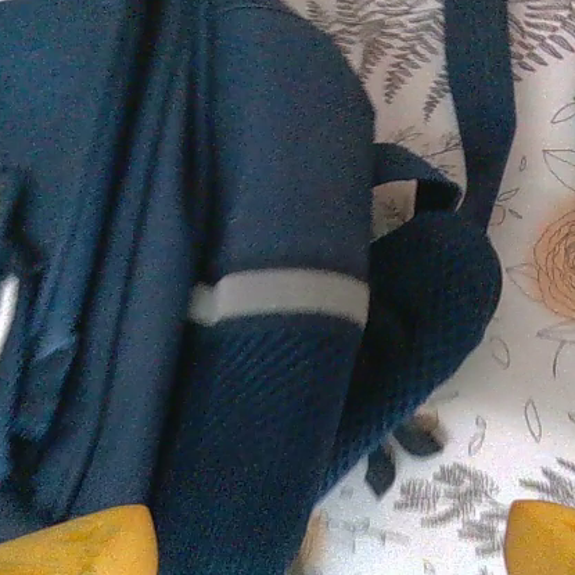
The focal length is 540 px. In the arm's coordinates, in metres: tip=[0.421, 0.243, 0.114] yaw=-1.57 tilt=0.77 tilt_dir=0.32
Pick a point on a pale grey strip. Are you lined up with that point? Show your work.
Pale grey strip: pixel (279, 295)
Going straight down, the gripper lands at: (409, 506)
Error right in the image ≈ -0.019 m
Error up in the image ≈ 0.053 m
Image right, in the arm's axes = (cos(yaw), sin(yaw)) = (cos(-1.57), sin(-1.57)) = (0.001, -1.000)
Image up, in the arm's axes = (-sin(yaw), cos(yaw)) = (1.000, 0.001)
Move = error right × image right + error up × image up = -0.019 × (0.001, -1.000) + 0.053 × (1.000, 0.001) = (0.053, 0.019) m
New position = tip + move = (0.421, 0.243) + (0.053, 0.019) = (0.474, 0.262) m
Length of the move = √(0.053² + 0.019²) = 0.056 m
Lined up (within 0.02 m)? 0.056 ≥ 0.02, so no
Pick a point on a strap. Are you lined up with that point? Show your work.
Strap: pixel (480, 76)
Going straight down, the gripper lands at: (409, 506)
Error right in the image ≈ 0.037 m
Error up in the image ≈ 0.157 m
Image right, in the arm's axes = (cos(yaw), sin(yaw)) = (cos(-1.57), sin(-1.57)) = (0.001, -1.000)
Image up, in the arm's axes = (-sin(yaw), cos(yaw)) = (1.000, 0.001)
Move = error right × image right + error up × image up = 0.037 × (0.001, -1.000) + 0.157 × (1.000, 0.001) = (0.157, -0.037) m
New position = tip + move = (0.421, 0.243) + (0.157, -0.037) = (0.578, 0.206) m
Length of the move = √(0.157² + (-0.037)²) = 0.161 m
Lined up (within 0.02 m)? 0.161 ≥ 0.02, so no
